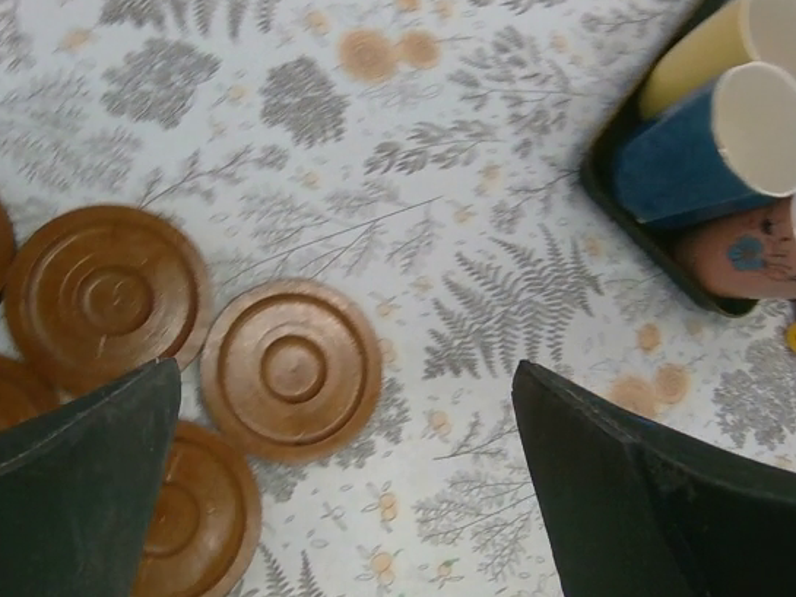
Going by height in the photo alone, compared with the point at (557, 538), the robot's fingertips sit higher.
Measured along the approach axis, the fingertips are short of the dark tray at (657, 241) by 0.23 m.
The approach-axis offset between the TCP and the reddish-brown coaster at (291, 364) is 0.11 m.
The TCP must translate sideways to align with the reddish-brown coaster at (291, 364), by 0.04 m left.
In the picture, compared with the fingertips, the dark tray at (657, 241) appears higher.
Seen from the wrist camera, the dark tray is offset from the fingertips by 0.23 m right.
